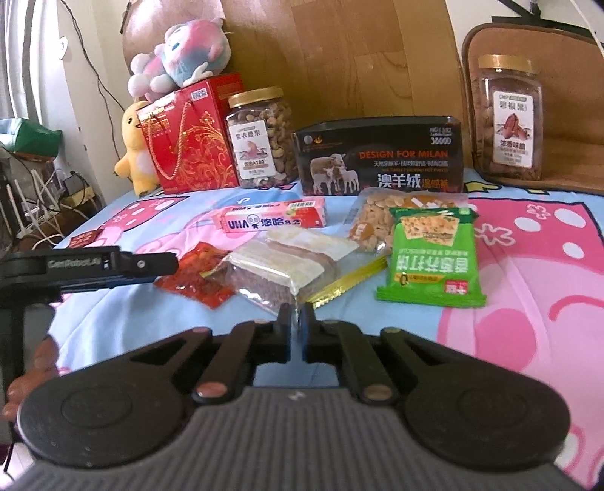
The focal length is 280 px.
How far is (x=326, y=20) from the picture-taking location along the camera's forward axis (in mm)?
358

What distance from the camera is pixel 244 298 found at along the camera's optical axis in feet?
0.631

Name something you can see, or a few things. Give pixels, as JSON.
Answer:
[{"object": "long pink candy box", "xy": [274, 219]}]

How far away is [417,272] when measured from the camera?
160 mm

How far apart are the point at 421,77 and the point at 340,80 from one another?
0.137 metres

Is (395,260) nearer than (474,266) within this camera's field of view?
No

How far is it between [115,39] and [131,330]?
0.825 metres

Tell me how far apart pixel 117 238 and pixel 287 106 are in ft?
1.101

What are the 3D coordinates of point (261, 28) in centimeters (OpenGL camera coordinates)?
(-6.3, 39.6, -40.5)

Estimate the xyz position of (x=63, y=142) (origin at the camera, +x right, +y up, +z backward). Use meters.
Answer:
(-0.752, 0.326, -0.636)

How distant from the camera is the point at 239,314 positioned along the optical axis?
179 mm

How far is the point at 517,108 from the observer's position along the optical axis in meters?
0.231

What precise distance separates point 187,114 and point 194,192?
14.4 centimetres

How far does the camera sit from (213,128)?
0.412 m

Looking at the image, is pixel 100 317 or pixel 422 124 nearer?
pixel 100 317

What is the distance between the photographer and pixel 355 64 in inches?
15.34

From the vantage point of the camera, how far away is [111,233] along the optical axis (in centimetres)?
40.3

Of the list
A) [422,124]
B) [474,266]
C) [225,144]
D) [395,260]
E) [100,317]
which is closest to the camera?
[474,266]
